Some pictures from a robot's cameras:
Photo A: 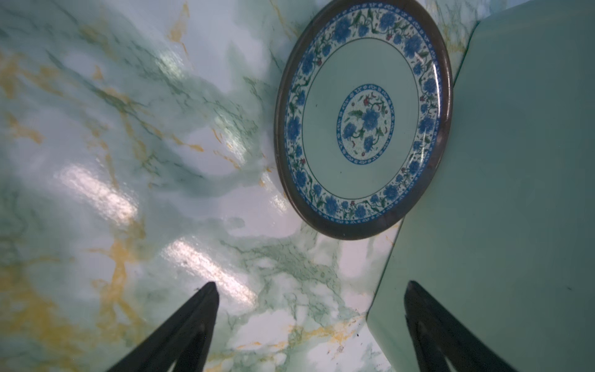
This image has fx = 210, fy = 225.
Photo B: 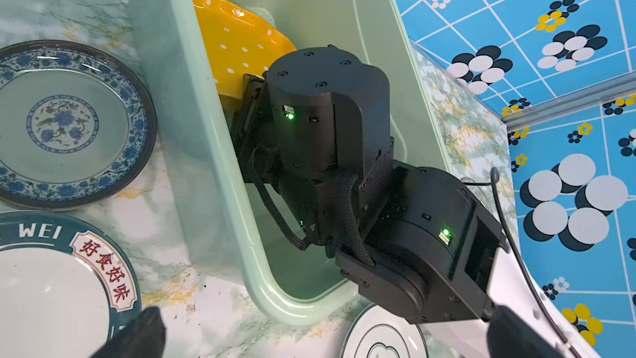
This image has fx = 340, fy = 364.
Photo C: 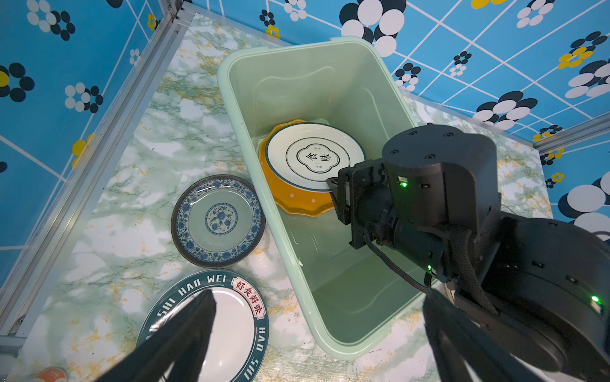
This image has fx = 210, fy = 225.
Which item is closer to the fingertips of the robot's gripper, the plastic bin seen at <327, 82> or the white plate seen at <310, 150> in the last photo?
white plate

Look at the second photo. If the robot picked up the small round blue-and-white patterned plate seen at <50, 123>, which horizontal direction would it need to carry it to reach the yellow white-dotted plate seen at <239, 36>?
right

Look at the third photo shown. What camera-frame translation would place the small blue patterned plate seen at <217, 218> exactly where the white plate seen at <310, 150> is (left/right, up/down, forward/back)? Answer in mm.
right 171, then up 111, then back 33

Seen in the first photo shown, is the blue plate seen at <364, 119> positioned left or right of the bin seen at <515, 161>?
left

